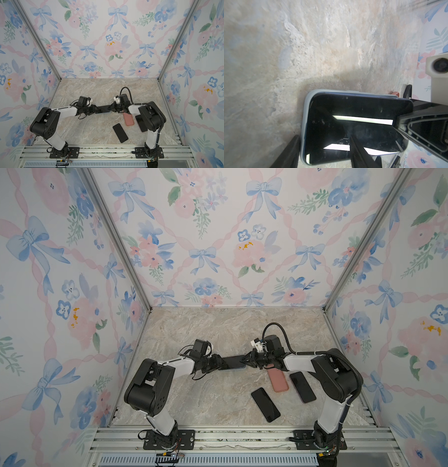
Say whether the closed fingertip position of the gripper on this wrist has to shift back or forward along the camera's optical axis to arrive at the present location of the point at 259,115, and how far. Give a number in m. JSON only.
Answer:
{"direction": "back", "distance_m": 0.026}

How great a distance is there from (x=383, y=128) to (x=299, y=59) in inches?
5.18

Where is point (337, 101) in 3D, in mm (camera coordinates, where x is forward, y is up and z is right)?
(102, -18, 1)

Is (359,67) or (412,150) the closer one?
(359,67)

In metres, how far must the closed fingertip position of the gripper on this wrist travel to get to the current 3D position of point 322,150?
0.017

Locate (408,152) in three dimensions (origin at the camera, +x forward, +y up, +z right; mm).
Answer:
(648, -409, 457)

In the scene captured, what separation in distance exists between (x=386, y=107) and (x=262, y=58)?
14.3cm

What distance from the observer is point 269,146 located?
0.073 m

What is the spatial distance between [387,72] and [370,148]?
0.186 m

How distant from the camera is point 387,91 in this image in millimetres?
273

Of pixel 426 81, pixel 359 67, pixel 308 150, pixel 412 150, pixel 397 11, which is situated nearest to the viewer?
pixel 308 150

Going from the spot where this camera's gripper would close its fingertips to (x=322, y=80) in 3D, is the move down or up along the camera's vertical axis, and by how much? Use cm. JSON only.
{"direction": "up", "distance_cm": 5.7}

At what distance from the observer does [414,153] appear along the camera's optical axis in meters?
0.631

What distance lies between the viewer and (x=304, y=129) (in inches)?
3.49

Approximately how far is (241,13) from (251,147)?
9.0 cm

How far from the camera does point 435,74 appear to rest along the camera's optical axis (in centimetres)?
16.4

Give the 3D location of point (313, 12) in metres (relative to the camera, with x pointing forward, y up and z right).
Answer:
(0.091, 0.065, -0.023)

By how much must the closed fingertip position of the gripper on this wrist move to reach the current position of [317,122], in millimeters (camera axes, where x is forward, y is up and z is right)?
(1, 17, -7)

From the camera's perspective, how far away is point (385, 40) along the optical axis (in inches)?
8.92

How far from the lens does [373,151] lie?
0.427ft

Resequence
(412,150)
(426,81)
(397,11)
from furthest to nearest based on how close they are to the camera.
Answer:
(412,150) > (426,81) > (397,11)

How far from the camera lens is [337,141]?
0.107 m

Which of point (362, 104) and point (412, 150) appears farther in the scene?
point (412, 150)

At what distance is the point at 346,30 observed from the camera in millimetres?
129

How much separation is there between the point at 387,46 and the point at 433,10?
1.925ft

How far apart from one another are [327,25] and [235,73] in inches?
3.69

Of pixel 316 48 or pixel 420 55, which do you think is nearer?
pixel 316 48
